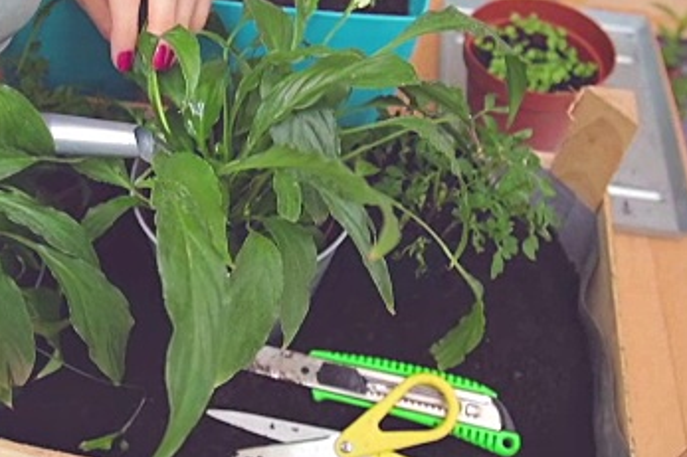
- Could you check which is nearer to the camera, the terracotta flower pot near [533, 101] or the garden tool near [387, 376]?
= garden tool
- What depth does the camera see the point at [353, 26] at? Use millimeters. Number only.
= 899
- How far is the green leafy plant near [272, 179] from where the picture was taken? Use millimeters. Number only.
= 691
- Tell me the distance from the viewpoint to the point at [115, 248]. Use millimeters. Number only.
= 852
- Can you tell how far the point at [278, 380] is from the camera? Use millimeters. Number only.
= 771
